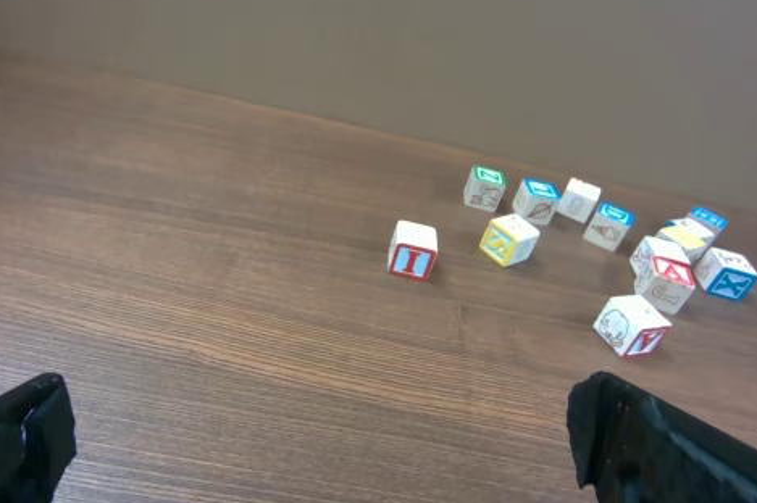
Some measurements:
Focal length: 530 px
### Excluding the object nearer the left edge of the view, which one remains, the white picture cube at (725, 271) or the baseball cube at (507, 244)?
the white picture cube

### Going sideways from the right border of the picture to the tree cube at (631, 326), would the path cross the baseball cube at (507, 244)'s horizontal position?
no

